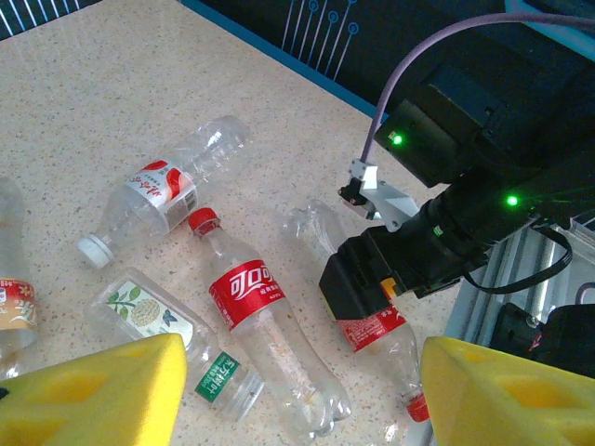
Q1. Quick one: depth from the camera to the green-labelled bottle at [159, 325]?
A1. 11.7 in

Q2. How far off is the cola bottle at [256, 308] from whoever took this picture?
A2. 12.7 in

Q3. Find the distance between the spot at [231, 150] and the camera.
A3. 16.3 in

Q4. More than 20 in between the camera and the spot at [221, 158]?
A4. no

